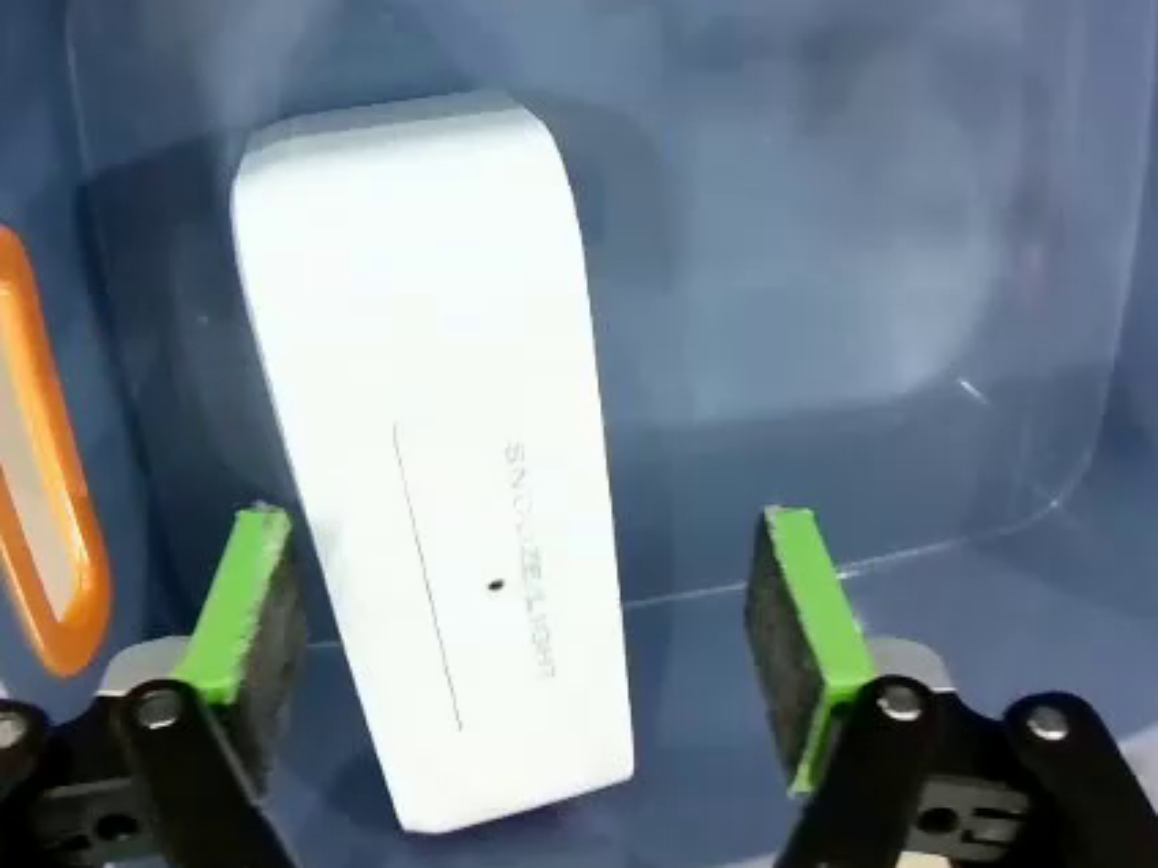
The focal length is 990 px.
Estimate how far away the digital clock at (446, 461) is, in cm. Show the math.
Physical span ≈ 4.5 cm
Edges: (299, 494), (600, 427)
Apparent span = √((600 − 299)² + (494 − 427)²) = 308 px
Distance = focal length × physical span ÷ apparent span = 990 × 4.5 ÷ 308 = 14.5 cm
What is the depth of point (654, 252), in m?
0.22
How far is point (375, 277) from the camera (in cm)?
13.2
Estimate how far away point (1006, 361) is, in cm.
24.0
